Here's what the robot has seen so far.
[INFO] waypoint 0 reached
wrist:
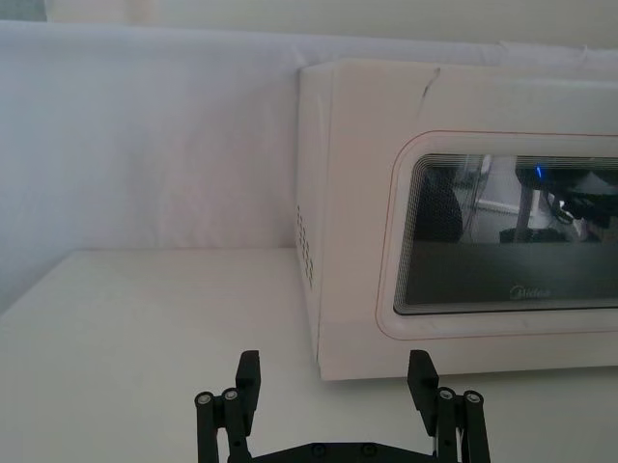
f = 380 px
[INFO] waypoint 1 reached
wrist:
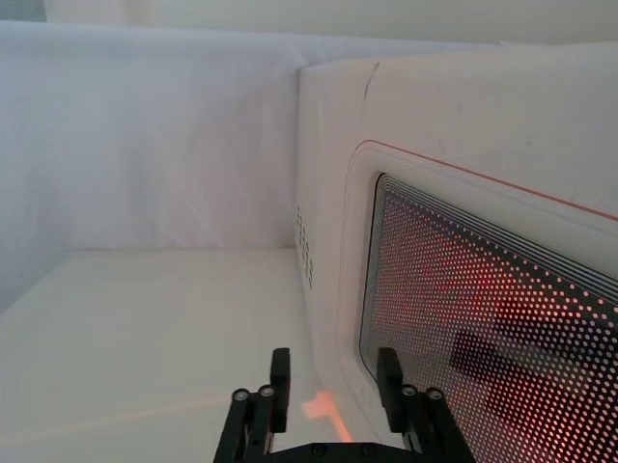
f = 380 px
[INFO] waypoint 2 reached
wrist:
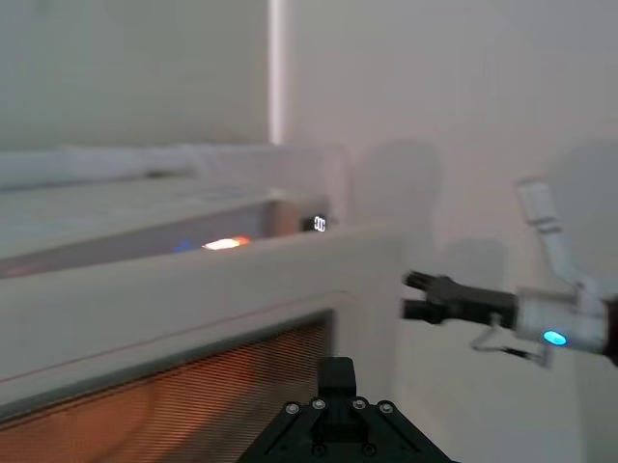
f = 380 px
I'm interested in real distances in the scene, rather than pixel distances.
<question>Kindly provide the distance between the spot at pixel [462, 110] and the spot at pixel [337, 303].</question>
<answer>Around 0.906 m.</answer>
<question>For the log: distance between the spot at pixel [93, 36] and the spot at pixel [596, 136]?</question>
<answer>Around 1.106 m.</answer>
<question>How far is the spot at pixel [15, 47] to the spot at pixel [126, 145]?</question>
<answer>Around 0.211 m.</answer>
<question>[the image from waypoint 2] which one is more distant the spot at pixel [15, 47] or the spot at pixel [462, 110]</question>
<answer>The spot at pixel [462, 110].</answer>
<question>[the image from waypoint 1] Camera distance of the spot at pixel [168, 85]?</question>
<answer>Around 0.479 m.</answer>
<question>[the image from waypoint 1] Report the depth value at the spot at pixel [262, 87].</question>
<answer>Around 0.490 m.</answer>
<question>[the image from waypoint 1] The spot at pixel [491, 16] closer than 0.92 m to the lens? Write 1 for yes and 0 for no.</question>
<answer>1</answer>
